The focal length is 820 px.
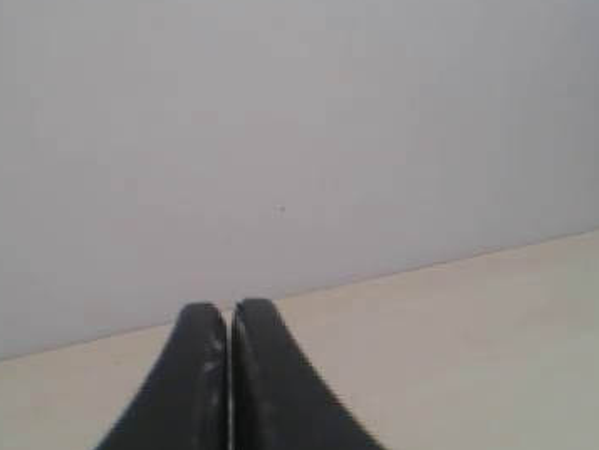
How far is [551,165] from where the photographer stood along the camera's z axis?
0.72 m

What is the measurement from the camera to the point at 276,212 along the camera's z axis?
0.69 metres

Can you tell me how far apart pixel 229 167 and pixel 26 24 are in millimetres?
193

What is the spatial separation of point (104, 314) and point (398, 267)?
0.835 ft

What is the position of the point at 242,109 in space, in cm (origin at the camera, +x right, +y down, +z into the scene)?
(-4.4, -9.0, 64.6)

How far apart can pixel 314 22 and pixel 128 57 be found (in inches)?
5.73

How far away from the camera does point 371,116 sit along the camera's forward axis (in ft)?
2.20

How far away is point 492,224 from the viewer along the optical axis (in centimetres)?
74.2

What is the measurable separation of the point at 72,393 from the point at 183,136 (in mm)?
210

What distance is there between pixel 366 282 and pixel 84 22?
327mm

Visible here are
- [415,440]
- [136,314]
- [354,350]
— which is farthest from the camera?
[136,314]

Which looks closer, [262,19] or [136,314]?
[262,19]

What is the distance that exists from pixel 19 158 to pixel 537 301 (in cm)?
41.8

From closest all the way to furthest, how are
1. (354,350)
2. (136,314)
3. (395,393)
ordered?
(395,393) → (354,350) → (136,314)

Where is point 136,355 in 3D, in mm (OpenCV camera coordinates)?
(-129, 102, 659)

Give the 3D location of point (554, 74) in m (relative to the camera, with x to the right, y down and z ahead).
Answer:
(0.204, -0.122, 0.685)

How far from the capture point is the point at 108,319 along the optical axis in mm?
692

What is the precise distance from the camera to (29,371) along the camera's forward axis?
0.66m

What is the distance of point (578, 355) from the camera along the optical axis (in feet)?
1.98

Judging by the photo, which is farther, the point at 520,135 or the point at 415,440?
the point at 520,135

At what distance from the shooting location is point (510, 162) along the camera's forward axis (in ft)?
2.35

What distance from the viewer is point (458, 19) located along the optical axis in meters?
0.65
